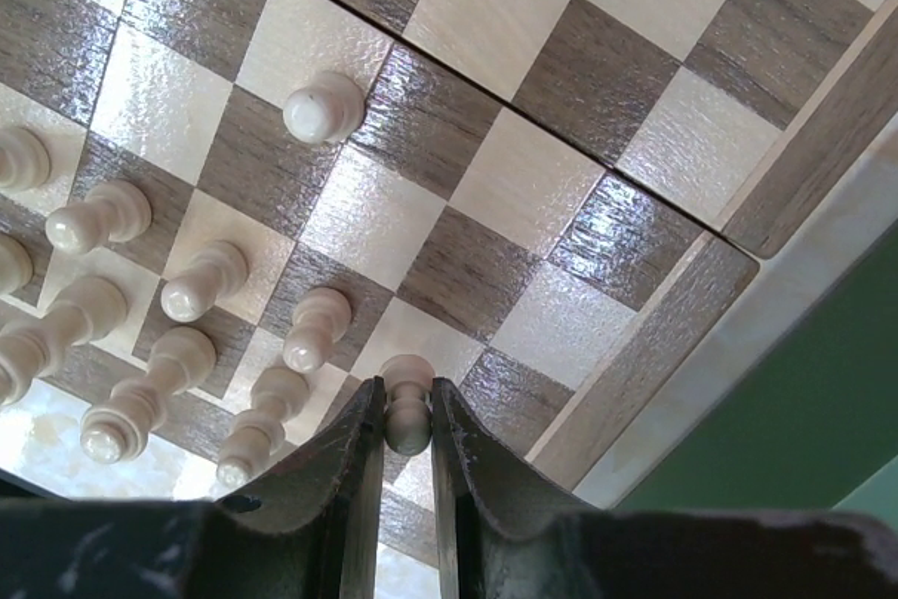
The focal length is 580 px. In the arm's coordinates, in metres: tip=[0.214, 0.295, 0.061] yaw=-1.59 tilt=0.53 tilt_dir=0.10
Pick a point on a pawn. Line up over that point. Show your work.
Pawn: pixel (11, 162)
Where the gripper would land: (409, 390)
Offset right in the picture ≈ -0.103 m
Offset up in the picture ≈ 0.054 m
Picture right, in the arm's axes = (cos(yaw), sin(yaw)) = (cos(-1.59), sin(-1.59)) = (-0.019, -1.000)
Picture up, in the arm's axes = (-sin(yaw), cos(yaw)) = (1.000, -0.019)
Move = offset right · picture right + offset up · picture up = -0.103 · (-0.019, -1.000) + 0.054 · (1.000, -0.019) = (0.056, 0.102) m
Target = tip + move = (0.214, 0.295) + (0.056, 0.102) = (0.270, 0.397) m
Length of the move = √(0.056² + 0.102²) = 0.116 m
Already lined up (within 0.02 m)? 0.116 ≥ 0.02, so no
